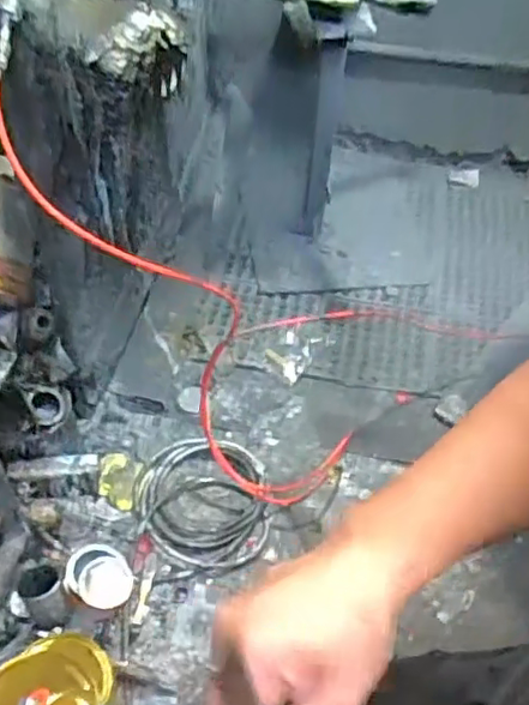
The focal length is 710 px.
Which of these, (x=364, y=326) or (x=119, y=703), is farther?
(x=364, y=326)

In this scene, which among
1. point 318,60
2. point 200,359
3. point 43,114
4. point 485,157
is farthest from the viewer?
point 485,157

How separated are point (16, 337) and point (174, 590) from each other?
606mm

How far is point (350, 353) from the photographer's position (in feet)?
6.421

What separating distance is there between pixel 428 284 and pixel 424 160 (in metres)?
0.534

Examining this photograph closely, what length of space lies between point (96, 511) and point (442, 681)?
3.387ft

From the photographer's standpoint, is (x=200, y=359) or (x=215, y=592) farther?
(x=200, y=359)

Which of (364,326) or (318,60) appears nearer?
(364,326)

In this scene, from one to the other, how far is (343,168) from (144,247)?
0.952 meters

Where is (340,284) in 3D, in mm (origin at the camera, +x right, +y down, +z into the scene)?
(229, -187, 2220)

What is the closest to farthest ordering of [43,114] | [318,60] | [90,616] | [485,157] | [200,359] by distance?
[43,114]
[90,616]
[200,359]
[318,60]
[485,157]

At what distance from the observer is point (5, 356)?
3.617 ft

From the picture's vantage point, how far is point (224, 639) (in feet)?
1.011

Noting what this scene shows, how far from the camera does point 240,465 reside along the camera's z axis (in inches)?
66.71

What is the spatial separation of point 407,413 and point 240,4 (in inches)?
40.52

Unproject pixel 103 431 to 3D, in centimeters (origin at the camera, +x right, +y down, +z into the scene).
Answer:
(-38.8, 20.0, 172.4)

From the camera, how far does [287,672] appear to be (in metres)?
0.305

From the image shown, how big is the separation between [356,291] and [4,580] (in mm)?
1323

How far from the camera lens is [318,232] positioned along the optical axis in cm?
225.8

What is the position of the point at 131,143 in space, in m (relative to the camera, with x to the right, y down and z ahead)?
(-0.215, -0.325, 1.232)

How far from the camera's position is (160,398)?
1832mm

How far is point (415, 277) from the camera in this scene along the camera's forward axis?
2.322m

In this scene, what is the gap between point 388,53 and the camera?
224.7 centimetres
